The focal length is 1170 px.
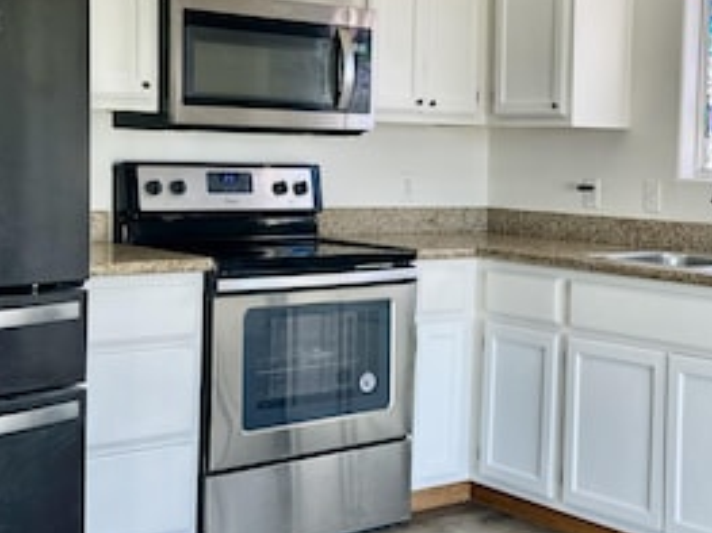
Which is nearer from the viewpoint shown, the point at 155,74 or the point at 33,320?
the point at 33,320

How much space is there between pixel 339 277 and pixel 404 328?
1.07 feet

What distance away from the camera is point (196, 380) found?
11.3 feet

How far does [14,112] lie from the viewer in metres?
2.84

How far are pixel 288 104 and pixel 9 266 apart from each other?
1279mm

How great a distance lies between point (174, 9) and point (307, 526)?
1.64 m

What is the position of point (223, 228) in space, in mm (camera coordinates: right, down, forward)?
(-453, -135, 4107)

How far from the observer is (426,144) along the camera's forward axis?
15.3 ft

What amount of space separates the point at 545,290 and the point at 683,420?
0.67 meters

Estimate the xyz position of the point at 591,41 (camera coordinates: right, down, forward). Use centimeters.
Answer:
(85, -81, 411)

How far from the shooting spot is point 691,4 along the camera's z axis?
4034mm

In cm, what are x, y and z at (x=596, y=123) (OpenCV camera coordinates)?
(88, -52, 417)

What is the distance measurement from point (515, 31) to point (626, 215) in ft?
2.65

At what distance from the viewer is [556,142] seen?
457 cm

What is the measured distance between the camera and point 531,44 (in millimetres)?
4257

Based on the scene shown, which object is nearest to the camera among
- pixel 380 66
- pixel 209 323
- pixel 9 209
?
pixel 9 209

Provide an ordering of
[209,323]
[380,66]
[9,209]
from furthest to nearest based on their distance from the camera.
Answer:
[380,66] → [209,323] → [9,209]

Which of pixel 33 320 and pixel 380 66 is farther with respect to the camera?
pixel 380 66

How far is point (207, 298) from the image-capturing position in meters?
3.43

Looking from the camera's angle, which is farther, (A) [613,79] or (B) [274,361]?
(A) [613,79]

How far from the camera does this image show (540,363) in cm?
386

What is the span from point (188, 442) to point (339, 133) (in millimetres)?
1402

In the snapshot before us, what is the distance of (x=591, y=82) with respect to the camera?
13.5ft
